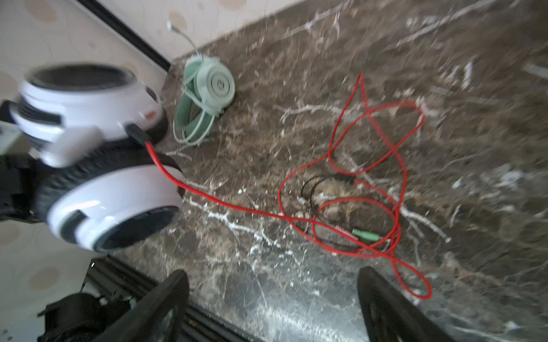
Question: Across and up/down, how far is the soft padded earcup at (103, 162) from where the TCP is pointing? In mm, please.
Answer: Translate 125 mm left and 27 mm up.

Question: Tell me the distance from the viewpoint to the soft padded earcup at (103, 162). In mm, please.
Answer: About 144 mm from the camera.

